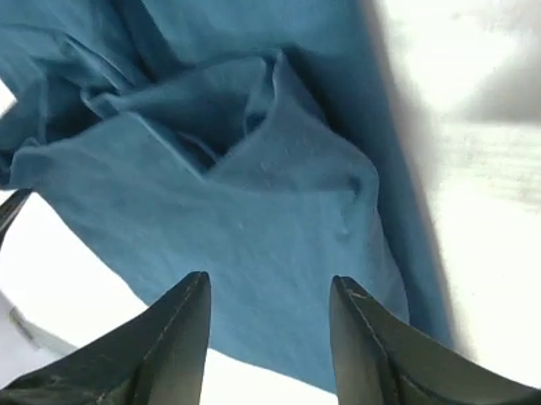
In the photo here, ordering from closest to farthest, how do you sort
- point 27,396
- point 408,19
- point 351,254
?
point 27,396, point 408,19, point 351,254

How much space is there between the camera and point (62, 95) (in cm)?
23.4

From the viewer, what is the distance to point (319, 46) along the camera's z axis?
0.550 feet

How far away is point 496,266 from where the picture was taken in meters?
0.18

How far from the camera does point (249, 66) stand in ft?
0.60

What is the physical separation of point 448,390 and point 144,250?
0.25m

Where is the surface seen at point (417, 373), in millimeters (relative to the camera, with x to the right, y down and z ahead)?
(22, 25, 77)

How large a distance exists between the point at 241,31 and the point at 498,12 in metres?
0.08

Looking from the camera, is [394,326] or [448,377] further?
[394,326]

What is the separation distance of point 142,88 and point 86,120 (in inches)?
1.91

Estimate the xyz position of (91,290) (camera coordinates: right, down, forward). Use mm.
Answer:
(-171, 85, 503)

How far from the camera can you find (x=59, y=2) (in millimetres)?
196

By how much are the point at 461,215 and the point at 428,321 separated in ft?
0.21

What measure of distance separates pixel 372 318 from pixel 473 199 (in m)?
0.09

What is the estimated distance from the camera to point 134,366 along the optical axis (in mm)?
81

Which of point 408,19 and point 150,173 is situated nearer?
point 408,19

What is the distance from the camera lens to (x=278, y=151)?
0.17 metres

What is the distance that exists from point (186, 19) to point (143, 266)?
0.17 metres

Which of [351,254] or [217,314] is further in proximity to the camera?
[217,314]

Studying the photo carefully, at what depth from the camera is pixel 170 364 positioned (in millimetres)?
92

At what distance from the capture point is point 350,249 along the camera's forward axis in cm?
19.9

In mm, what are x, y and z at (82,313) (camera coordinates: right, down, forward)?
(-210, 124, 585)

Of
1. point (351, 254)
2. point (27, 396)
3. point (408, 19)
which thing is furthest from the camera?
point (351, 254)
